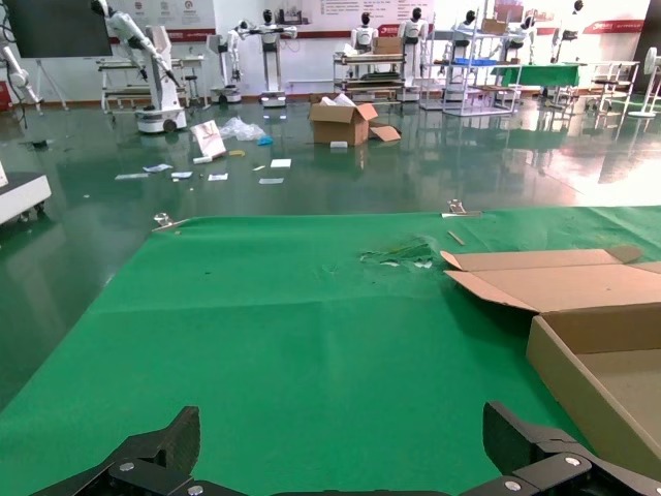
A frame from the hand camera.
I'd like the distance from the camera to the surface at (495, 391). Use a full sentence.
The camera sees the surface at (495, 391) at a depth of 37.4 centimeters.
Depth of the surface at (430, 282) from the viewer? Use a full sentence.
The distance from the camera to the surface at (430, 282) is 55.3 centimeters.
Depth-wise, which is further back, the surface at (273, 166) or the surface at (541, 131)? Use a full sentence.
When the surface at (273, 166) and the surface at (541, 131) are compared by camera distance, the farther is the surface at (541, 131).
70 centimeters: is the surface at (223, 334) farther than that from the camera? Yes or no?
No.
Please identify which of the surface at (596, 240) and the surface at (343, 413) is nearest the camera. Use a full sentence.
From the camera's viewpoint, the closer of the surface at (596, 240) and the surface at (343, 413) is the surface at (343, 413).
